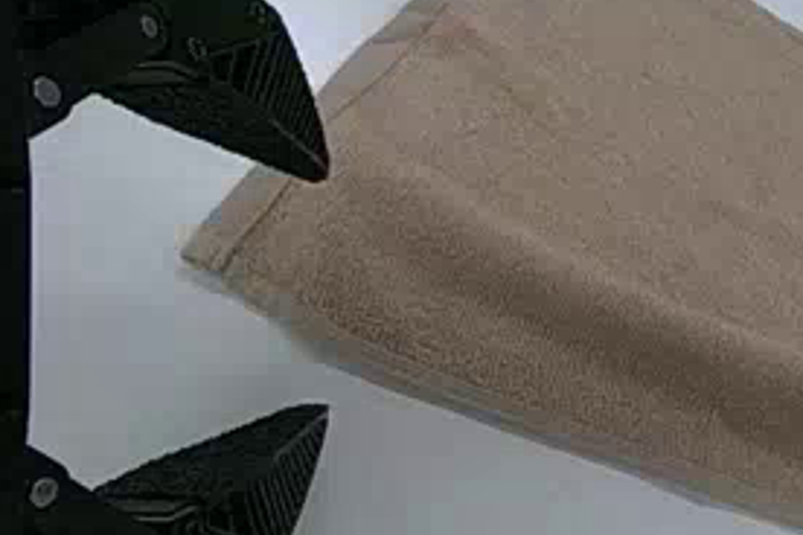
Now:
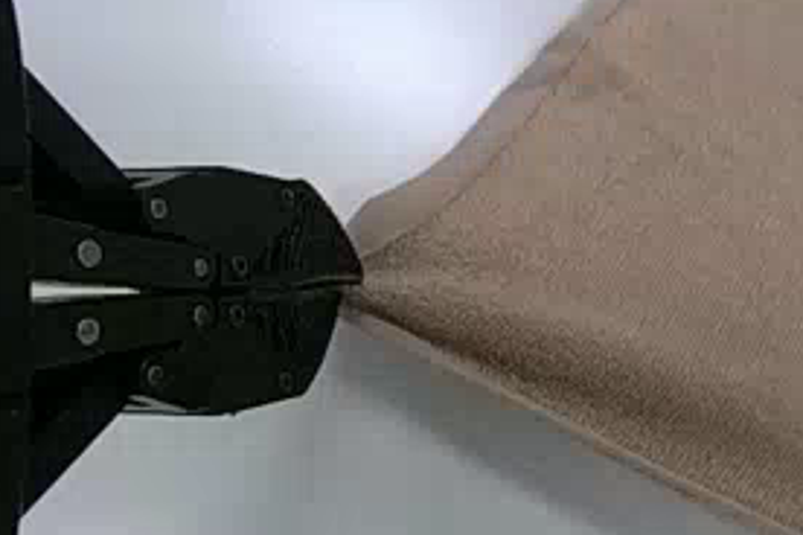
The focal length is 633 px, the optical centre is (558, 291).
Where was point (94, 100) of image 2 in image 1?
out of view
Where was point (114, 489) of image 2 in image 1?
out of view
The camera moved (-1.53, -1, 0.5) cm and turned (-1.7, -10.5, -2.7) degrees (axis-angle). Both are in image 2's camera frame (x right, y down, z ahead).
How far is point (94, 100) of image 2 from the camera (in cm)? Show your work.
In image 1: out of view, so can't triangulate
Estimated depth ≈ 22.6 cm
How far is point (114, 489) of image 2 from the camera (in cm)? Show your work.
In image 1: out of view, so can't triangulate
Estimated depth ≈ 18.6 cm
